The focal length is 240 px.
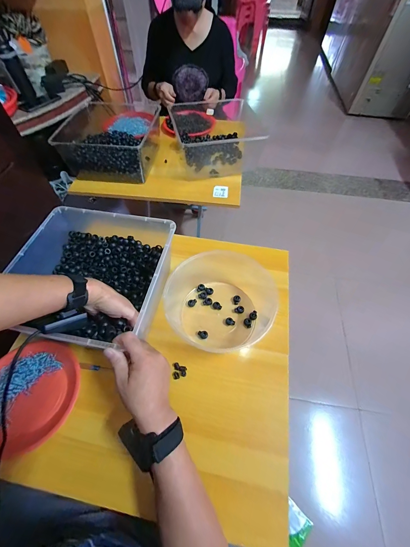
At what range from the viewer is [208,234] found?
4.565ft

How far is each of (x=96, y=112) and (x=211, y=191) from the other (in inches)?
34.71

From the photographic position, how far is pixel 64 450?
446mm

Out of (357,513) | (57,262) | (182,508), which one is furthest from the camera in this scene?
(357,513)

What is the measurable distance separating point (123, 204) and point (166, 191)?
0.35 meters

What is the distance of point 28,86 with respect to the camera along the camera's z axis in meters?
1.00

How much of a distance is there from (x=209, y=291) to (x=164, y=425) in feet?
1.02

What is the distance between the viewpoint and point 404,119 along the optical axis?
1.93m

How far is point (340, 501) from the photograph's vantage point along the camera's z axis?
813 millimetres

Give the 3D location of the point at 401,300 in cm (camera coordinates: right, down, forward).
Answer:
(116.0, 16.1, 140.0)

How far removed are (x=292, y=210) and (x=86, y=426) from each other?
1.50m

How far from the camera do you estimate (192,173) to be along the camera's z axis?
877 mm

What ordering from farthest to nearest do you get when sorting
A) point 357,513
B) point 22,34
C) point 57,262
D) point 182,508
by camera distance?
point 22,34 > point 357,513 > point 57,262 > point 182,508

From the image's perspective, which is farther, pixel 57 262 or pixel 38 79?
pixel 38 79

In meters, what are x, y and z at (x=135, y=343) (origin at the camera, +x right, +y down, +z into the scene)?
(-0.107, 0.108, 0.367)

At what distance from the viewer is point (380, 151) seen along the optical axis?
201.1 centimetres

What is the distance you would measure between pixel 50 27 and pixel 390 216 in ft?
6.58

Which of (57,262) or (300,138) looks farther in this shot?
(300,138)

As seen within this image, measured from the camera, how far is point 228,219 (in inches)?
53.47

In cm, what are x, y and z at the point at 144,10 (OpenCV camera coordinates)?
(-42.7, -184.4, 166.9)

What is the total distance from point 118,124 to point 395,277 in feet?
5.59

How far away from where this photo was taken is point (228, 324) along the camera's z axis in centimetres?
54.8

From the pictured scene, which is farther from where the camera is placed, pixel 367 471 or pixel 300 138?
pixel 300 138
